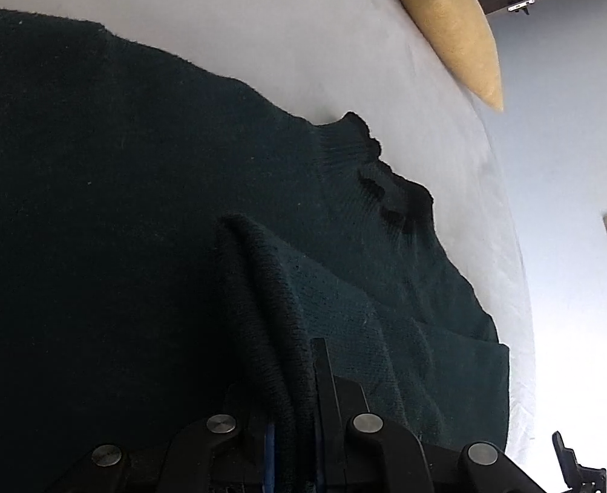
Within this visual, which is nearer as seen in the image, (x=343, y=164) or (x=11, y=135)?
(x=11, y=135)

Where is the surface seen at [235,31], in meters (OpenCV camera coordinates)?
(-0.045, -0.147, 0.226)

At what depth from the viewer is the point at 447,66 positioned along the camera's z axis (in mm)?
755

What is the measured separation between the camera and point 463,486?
2.56 inches

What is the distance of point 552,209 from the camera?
5.308ft

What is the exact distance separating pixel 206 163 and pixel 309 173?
0.243 feet

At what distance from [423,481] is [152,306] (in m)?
0.111

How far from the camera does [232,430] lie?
0.265ft

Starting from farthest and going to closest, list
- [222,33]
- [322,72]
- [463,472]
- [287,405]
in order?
[322,72] > [222,33] > [287,405] > [463,472]

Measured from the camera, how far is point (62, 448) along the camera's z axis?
0.313 ft

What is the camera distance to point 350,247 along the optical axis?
24.5 centimetres

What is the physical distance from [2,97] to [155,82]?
0.238 ft

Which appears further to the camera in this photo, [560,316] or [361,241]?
[560,316]

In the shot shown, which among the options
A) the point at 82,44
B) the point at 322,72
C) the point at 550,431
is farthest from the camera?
the point at 550,431

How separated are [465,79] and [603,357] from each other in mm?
1389

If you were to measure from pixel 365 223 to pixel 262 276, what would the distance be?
15.9 cm

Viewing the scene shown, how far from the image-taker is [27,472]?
0.277ft

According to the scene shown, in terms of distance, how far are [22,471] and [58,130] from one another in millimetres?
126

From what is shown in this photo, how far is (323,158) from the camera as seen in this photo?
239mm

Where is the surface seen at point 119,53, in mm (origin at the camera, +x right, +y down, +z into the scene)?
(-82, -88, 141)

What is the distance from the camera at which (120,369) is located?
0.393ft

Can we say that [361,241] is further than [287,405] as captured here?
Yes

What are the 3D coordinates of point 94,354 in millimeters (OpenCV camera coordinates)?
(-74, 38, 116)
